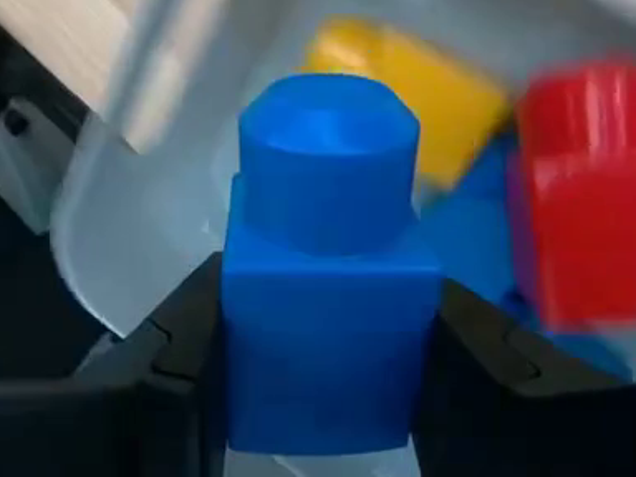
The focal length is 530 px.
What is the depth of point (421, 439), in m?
0.085
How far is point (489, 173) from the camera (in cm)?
14.9
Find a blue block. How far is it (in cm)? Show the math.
Location: (323, 254)
Endpoints: (222, 268), (439, 279)
Size in the image = sqrt((439 - 222)**2 + (279 - 268)**2) = 217 px
Real size ~ 3.0 cm
Depth = focal length * real size / size in the image = 530 * 3.0 / 217 = 7.3 cm
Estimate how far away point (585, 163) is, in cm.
12.4
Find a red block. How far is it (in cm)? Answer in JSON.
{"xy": [595, 196], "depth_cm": 12.5}
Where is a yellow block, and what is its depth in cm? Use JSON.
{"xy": [411, 77], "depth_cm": 14.6}
